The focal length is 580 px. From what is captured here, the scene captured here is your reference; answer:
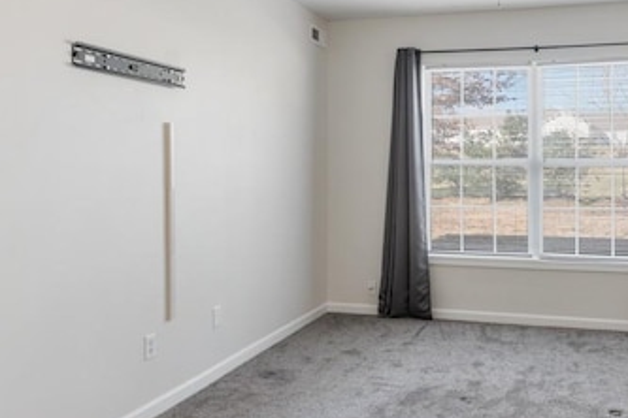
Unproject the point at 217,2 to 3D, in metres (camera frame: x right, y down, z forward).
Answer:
(-0.53, -1.20, 3.47)

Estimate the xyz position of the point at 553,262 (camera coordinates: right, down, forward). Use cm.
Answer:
(185, 42, 426)

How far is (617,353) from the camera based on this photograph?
141 inches

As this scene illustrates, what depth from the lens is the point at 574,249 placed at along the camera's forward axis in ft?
13.9

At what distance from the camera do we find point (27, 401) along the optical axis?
2487 mm

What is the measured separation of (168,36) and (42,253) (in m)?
1.25

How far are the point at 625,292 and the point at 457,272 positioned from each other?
4.24 feet

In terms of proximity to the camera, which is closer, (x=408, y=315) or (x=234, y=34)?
(x=234, y=34)

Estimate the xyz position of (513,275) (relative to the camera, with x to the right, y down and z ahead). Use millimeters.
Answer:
(1582, 532, 4405)

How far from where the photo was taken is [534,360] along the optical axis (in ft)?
11.7

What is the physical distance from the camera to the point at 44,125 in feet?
8.18

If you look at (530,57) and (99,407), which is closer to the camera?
(99,407)

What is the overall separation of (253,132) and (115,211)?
4.11 ft

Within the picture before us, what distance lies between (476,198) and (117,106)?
111 inches

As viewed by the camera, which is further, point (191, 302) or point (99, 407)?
point (191, 302)

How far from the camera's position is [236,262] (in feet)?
12.3

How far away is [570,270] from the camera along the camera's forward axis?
13.8 ft

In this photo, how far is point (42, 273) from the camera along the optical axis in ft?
8.28

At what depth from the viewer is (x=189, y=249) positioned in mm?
3339

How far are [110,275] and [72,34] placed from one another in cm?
106

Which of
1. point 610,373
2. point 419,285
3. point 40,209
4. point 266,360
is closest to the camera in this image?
point 40,209

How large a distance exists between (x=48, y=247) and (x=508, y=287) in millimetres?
3217

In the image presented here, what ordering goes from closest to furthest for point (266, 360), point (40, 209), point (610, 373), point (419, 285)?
point (40, 209) < point (610, 373) < point (266, 360) < point (419, 285)
